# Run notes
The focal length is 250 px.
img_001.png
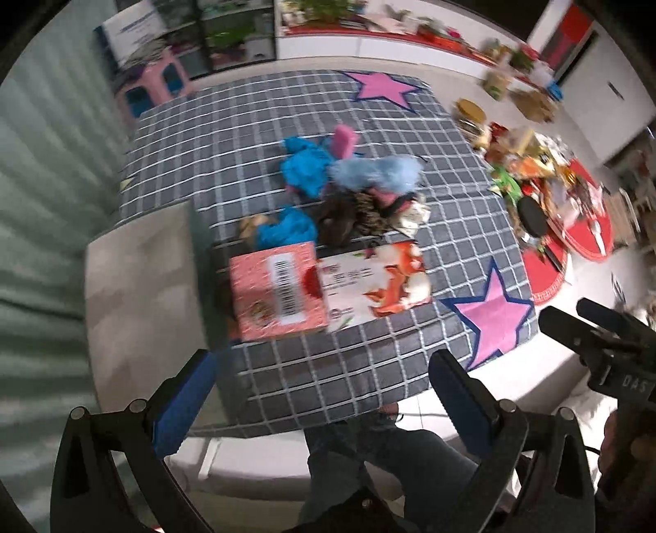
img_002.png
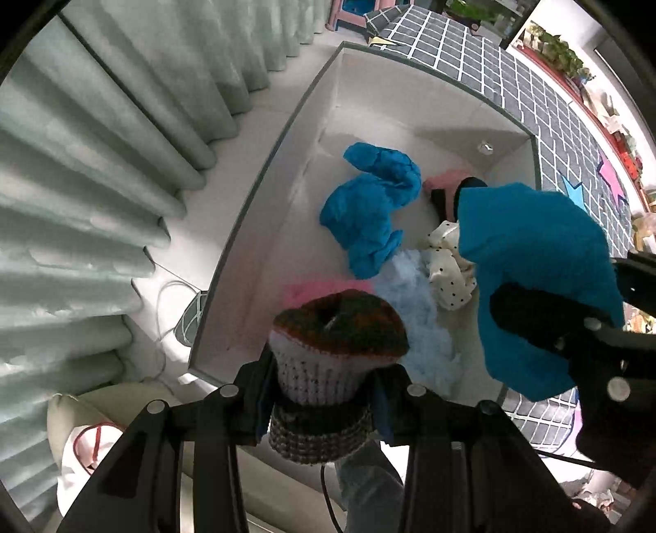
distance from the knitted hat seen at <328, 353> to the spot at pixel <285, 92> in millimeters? ~1108 millimetres
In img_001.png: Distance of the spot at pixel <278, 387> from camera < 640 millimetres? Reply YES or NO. YES
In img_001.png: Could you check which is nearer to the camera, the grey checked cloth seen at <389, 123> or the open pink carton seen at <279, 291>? the open pink carton
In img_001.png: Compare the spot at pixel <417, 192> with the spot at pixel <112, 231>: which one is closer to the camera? the spot at pixel <112, 231>
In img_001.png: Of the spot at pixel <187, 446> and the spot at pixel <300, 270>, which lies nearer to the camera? the spot at pixel <300, 270>
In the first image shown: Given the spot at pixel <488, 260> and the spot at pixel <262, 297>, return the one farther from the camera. the spot at pixel <488, 260>
